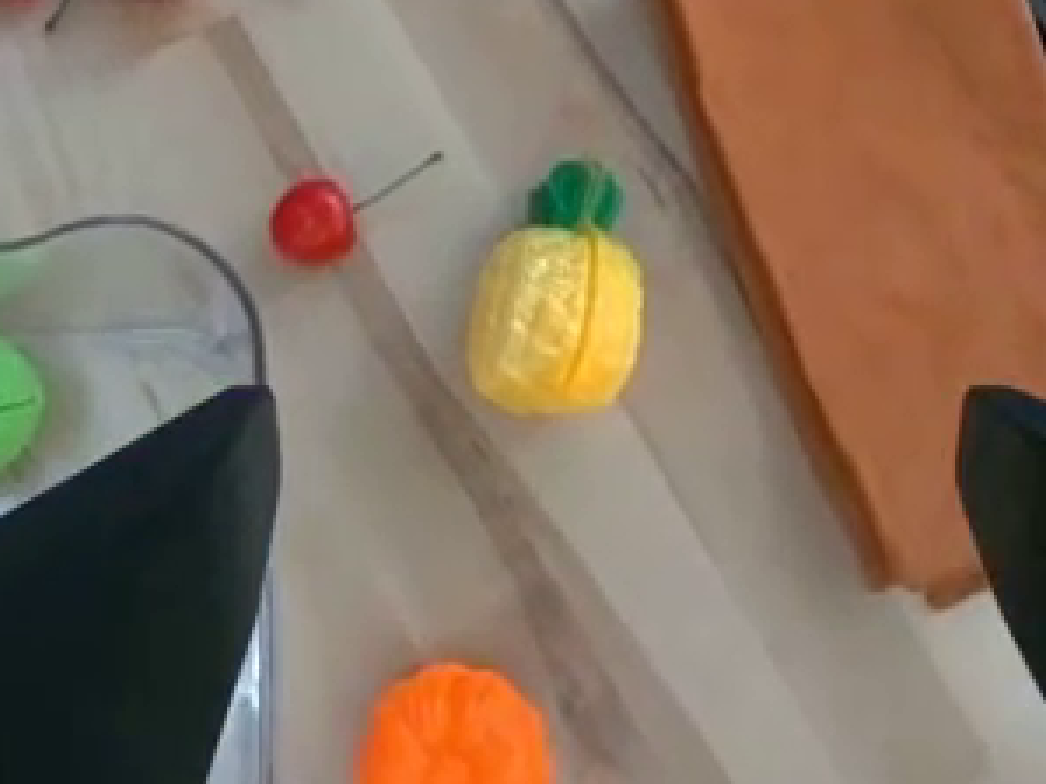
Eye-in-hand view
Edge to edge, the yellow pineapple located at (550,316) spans 1.9 inches.
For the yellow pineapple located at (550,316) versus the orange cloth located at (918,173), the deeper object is the orange cloth.
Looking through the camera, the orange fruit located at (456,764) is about 11.4 inches away.
